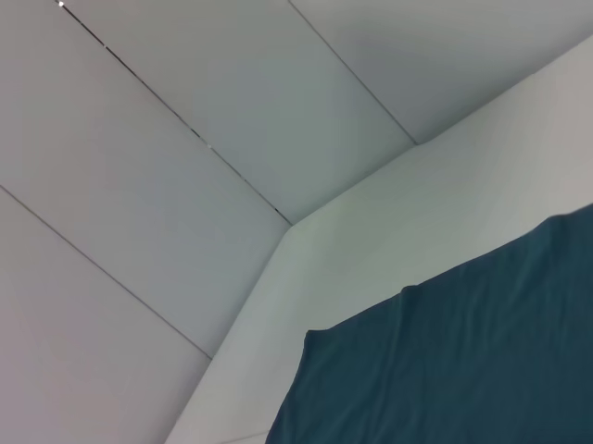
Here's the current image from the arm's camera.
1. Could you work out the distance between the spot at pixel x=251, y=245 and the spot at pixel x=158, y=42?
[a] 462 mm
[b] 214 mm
[a]
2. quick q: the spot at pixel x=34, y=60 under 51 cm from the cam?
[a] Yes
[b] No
[b]
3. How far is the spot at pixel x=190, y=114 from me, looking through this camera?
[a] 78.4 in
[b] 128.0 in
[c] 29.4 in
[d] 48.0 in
[d]
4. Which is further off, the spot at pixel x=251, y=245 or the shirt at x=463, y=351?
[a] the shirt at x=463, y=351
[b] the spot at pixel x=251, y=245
[b]
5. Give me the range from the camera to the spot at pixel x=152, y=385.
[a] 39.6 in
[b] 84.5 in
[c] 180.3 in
[a]
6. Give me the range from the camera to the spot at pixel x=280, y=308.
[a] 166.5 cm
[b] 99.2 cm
[b]
